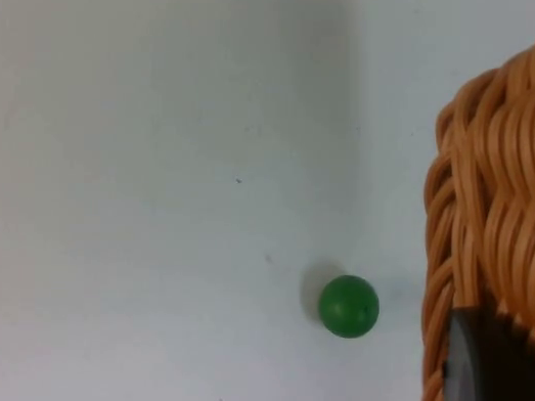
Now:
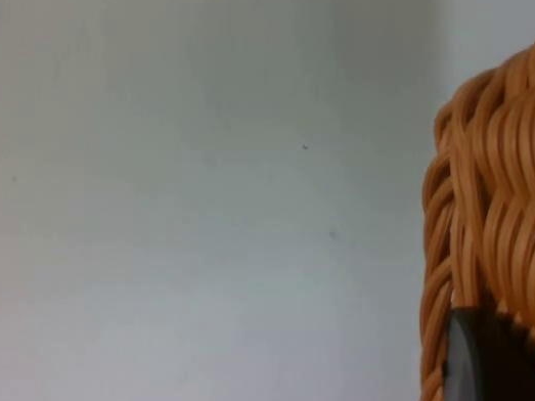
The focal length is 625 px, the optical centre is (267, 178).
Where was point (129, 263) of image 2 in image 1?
[75, 292]
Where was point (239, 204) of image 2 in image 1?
[178, 234]
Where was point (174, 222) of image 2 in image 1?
[117, 253]
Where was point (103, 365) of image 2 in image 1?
[54, 389]
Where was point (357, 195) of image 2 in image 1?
[289, 222]
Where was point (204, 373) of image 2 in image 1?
[151, 394]
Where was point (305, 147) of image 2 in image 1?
[238, 181]
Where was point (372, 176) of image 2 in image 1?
[303, 204]
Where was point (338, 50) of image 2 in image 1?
[263, 93]
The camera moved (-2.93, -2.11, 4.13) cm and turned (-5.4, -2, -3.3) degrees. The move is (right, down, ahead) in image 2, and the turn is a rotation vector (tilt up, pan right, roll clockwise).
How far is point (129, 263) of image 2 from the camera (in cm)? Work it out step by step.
Same point in image 1: (75, 292)
Lens distortion: small
Without the rotation = (75, 292) rotated by (5.4, 2, 3.3) degrees = (96, 221)
Disparity in y = 221 − 263 = -42 px
Pixels from centre = 221 − 178 = 43 px
Depth = (focal length × move down − pixels from centre × move ahead) / disparity = (625 × (-2.11) − 43 × 4.13) / (-42) = (-1318.75 − 177.59) / (-42) = -1496.34 / (-42) = 35.6 cm
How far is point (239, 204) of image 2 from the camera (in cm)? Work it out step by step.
Same point in image 1: (178, 234)
Lens distortion: small
Without the rotation = (178, 234) rotated by (5.4, 2, 3.3) degrees = (199, 170)
Disparity in x = 199 − 239 = -40 px
Pixels from centre = 199 − 267 = -68 px
Depth = (focal length × move right − pixels from centre × move ahead) / disparity = (625 × (-2.93) − (-68) × 4.13) / (-40) = (-1831.25 − (-280.84)) / (-40) = -1550.41 / (-40) = 38.8 cm
